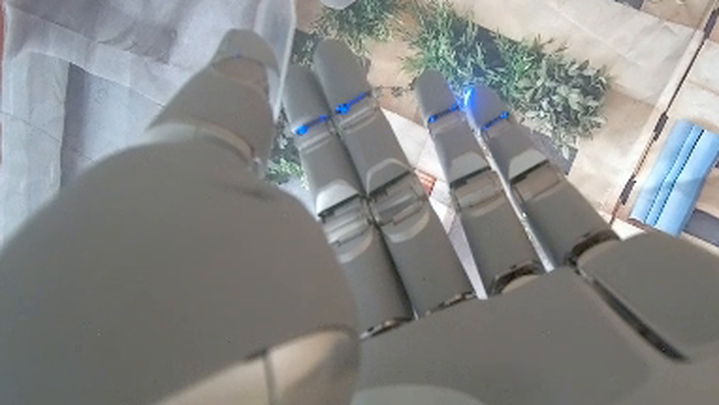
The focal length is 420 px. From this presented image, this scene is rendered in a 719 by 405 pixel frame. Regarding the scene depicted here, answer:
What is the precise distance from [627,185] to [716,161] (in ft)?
0.32

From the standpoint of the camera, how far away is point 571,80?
0.46 metres

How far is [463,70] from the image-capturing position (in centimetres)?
50.3

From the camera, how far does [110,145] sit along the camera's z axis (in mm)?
754

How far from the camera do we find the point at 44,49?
76.2cm

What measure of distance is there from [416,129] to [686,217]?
1.120ft

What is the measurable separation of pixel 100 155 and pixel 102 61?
137 millimetres

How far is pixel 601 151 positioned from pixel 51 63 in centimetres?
82.2

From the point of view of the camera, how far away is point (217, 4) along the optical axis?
647 mm

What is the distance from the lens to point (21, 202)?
2.824 ft

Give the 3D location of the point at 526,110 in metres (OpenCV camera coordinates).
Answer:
(0.207, -0.105, 0.488)

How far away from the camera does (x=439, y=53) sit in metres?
0.51

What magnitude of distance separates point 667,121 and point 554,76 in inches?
5.33

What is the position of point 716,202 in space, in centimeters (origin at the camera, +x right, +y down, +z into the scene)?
(41.1, 0.1, 41.5)

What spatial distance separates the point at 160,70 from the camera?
2.278 ft

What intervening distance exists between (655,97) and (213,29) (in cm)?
59.9

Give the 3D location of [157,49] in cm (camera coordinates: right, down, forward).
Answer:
(-28.6, -20.7, 68.9)

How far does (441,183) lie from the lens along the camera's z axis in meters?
0.54
